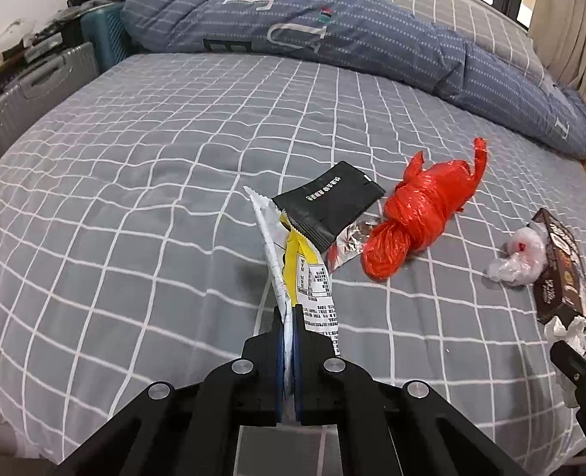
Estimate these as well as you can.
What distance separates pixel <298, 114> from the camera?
roughly 37.2 cm
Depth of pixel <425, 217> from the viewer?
roughly 19.1 cm
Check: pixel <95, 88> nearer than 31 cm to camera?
no
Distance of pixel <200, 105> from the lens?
roughly 37.8 cm
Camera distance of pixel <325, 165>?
roughly 28.2 cm
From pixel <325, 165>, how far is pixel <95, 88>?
roughly 66.6 cm
